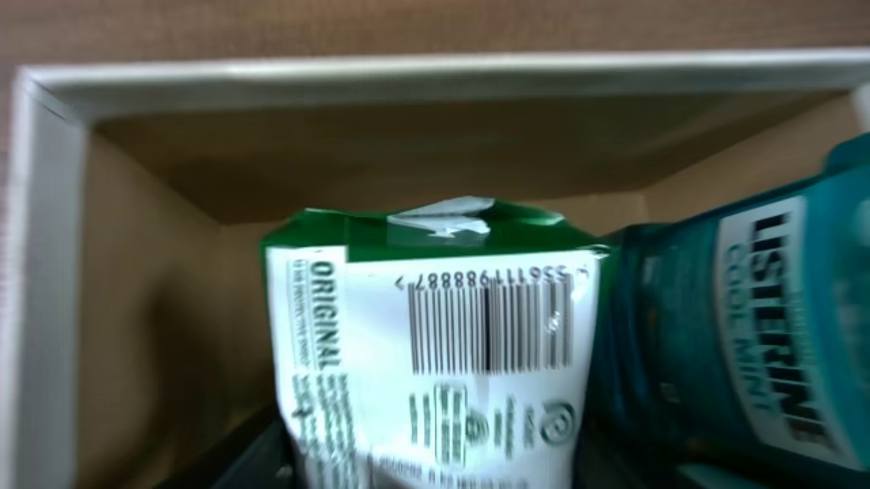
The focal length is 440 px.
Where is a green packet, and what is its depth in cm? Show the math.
Location: (432, 298)
Endpoints: (273, 342), (592, 342)
Size in pixels = 592 − 273 = 319 px
Physical size ≈ 5.0 cm
Distance from the camera = focal length × physical size / size in pixels = 440 × 5.0 / 319 = 6.9 cm
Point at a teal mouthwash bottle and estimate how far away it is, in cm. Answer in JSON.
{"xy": [732, 359], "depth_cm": 10.7}
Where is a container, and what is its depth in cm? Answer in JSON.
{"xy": [173, 155], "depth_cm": 10.5}
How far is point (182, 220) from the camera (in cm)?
13.0
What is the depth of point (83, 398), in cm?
8.1
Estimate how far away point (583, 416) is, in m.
0.07
